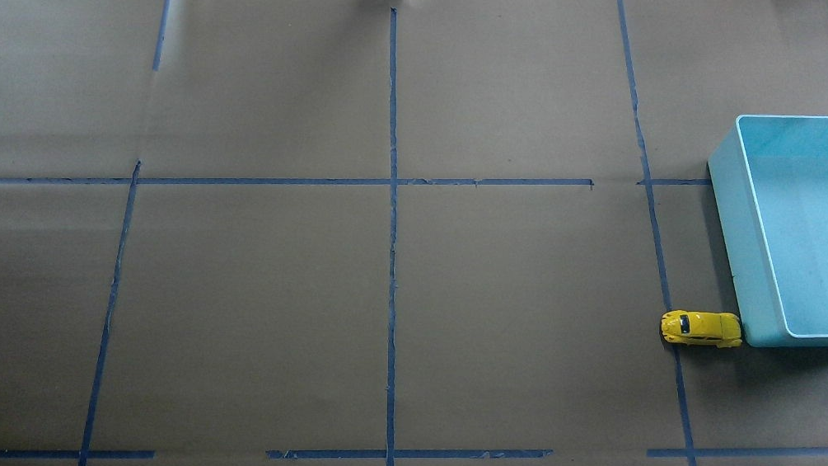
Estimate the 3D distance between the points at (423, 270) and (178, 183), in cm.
40.3
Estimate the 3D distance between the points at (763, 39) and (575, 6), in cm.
32.6
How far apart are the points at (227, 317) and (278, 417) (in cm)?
16.2
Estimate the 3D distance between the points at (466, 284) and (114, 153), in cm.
58.8
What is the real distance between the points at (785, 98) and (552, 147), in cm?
40.9
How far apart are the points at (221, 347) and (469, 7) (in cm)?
70.9
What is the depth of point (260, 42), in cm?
98.7
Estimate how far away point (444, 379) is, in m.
0.79
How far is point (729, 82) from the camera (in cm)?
97.2
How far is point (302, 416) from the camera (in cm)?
77.0
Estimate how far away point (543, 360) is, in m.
0.80
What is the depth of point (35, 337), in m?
0.81
